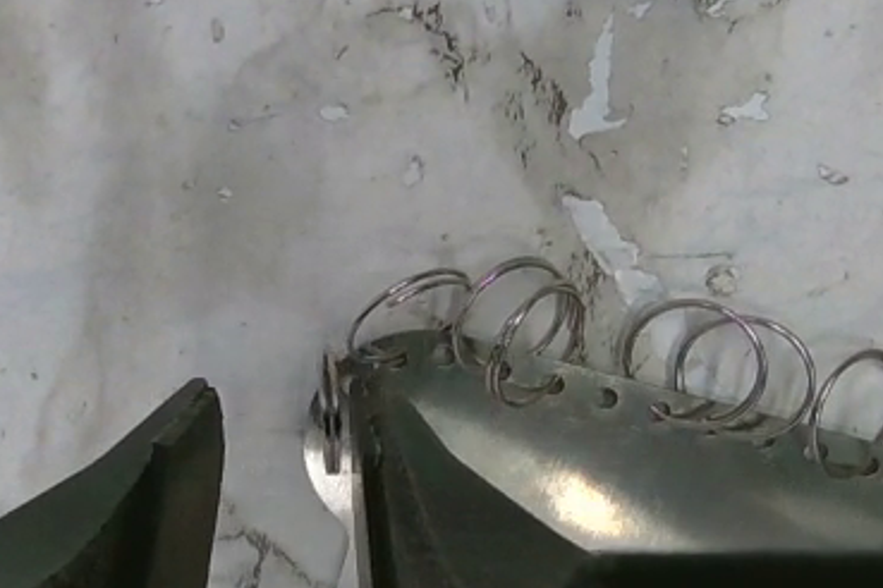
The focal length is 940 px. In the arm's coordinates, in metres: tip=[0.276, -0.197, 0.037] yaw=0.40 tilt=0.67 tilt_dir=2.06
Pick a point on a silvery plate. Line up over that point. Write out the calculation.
Silvery plate: pixel (707, 464)
Spot straight below the gripper: (299, 359)
Offset right in the image ≈ 0.074 m
Offset up in the image ≈ -0.019 m
Image right, in the arm's axes = (cos(yaw), sin(yaw)) = (cos(0.40), sin(0.40)) = (0.921, 0.389)
Image up, in the arm's axes = (-sin(yaw), cos(yaw)) = (-0.389, 0.921)
Move = offset right × image right + offset up × image up = 0.074 × (0.921, 0.389) + (-0.019) × (-0.389, 0.921) = (0.076, 0.011) m
New position = tip + move = (0.276, -0.197) + (0.076, 0.011) = (0.352, -0.186) m
Distance to move = √(0.076² + 0.011²) = 0.077 m
Lined up already (within 0.02 m)? 0.077 ≥ 0.02, so no
